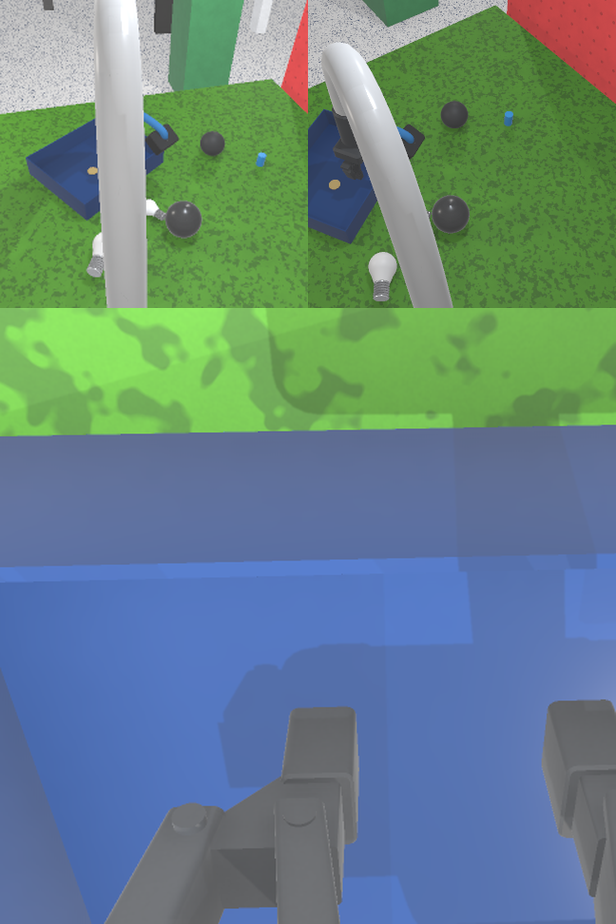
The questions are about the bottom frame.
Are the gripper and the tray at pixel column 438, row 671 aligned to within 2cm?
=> Yep
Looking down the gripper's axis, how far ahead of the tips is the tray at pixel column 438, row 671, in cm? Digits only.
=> 3.0
